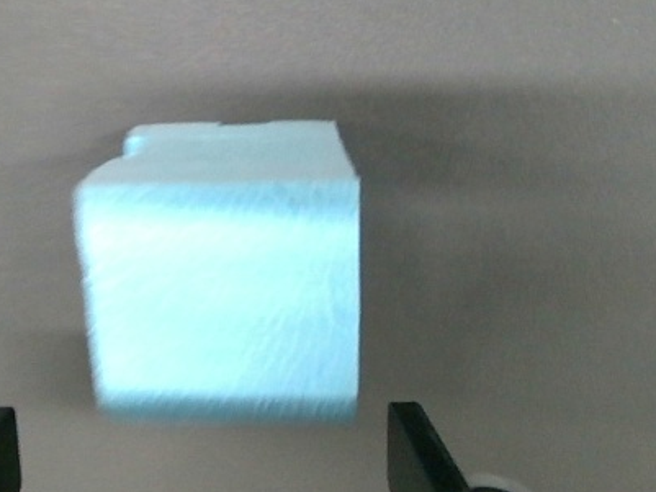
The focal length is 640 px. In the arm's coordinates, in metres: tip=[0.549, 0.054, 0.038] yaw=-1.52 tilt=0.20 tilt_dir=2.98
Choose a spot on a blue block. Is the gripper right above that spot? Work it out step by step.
Blue block: at (220, 231)
Going straight down, the gripper lands at: (219, 360)
Offset right in the picture ~ 0.008 m
Offset up in the picture ~ 0.067 m
Picture right, in the arm's axes = (cos(yaw), sin(yaw)) = (cos(-1.52), sin(-1.52)) = (0.051, -0.999)
Picture up, in the arm's axes = (-sin(yaw), cos(yaw)) = (0.999, 0.051)
Move = offset right * picture right + offset up * picture up = 0.008 * (0.051, -0.999) + 0.067 * (0.999, 0.051) = (0.067, -0.005) m
New position = tip + move = (0.549, 0.054) + (0.067, -0.005) = (0.616, 0.049) m
Length of the move = sqrt(0.067**2 + (-0.005)**2) = 0.067 m
Lined up (within 0.02 m)? 0.067 >= 0.02, so no
